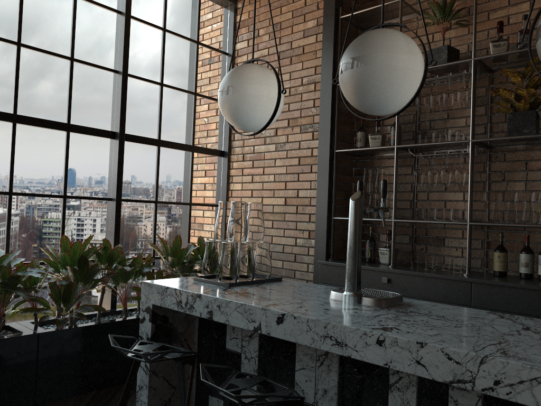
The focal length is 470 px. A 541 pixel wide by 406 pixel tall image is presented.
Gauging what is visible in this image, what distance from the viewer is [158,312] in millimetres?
2305

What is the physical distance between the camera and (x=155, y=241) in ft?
13.9

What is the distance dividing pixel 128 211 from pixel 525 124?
10.2 feet

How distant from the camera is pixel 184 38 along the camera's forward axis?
4.46m

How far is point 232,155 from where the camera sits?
4788mm

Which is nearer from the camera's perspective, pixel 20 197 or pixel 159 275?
pixel 20 197

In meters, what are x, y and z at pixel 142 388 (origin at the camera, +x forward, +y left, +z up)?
(2.30, 0.63, -0.91)

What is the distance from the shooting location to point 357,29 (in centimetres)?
425

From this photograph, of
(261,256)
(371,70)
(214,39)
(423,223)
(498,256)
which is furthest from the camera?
(214,39)

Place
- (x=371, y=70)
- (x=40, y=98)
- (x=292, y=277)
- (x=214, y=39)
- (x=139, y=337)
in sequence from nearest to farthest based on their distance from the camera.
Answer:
(x=371, y=70) → (x=139, y=337) → (x=40, y=98) → (x=292, y=277) → (x=214, y=39)

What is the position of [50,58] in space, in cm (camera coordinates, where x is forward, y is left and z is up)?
(354, 166, 109)

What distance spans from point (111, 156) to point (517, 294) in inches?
125

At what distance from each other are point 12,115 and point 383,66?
2763 mm

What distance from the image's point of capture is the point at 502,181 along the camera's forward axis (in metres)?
3.44

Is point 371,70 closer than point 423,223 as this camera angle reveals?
Yes

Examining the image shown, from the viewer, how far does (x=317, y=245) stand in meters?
4.00

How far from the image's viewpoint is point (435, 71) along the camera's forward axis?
3587mm

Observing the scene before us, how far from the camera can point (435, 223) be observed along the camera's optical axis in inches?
133

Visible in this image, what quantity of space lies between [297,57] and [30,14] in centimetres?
218

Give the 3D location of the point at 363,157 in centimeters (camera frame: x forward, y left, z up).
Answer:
(422, -84, 41)

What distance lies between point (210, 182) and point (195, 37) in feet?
4.64

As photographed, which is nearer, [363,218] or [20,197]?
[20,197]

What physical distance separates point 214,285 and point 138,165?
215 cm
